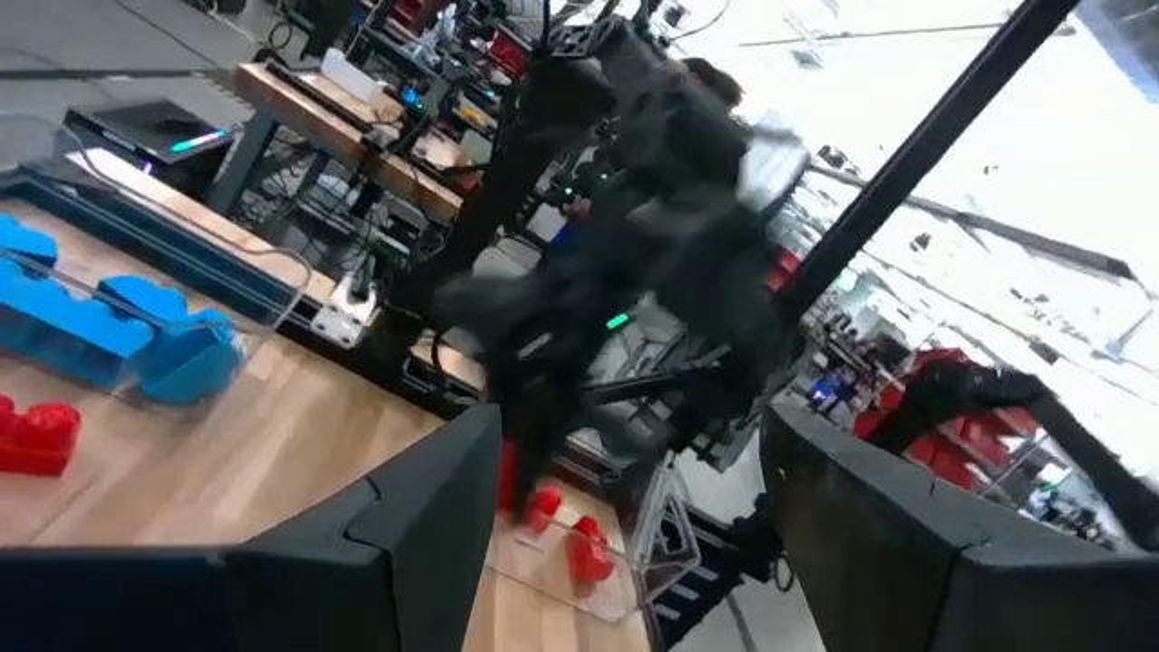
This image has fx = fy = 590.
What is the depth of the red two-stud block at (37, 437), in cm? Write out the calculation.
Physical size: about 4.3 cm
Edges: (34, 473), (41, 404)
Apparent size = sqrt((41 - 34)^2 + (473 - 404)^2) = 69 px
Distance from the camera = focal length * physical size / apparent size = 590 * 4.3 / 69 = 36.8 cm
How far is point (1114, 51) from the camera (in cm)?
238.0
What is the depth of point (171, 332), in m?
0.475
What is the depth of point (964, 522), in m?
0.064
